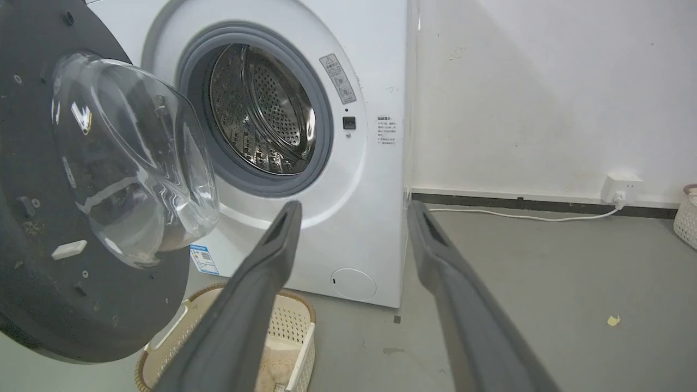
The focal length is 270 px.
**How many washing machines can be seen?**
One

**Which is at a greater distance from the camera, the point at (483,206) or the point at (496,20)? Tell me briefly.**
The point at (483,206), I'd say.

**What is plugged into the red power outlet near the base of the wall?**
The outlet is white, not red, and a white cable is plugged into it.

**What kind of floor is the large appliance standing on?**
It is standing on a plain, smooth grey floor.

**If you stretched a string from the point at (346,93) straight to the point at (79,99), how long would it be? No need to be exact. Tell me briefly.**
Around 0.34 m, point to point.

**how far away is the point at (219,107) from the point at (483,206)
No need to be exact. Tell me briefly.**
It comes to 0.96 m.

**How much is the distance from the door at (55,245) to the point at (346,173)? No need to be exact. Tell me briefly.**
0.40 m or so.

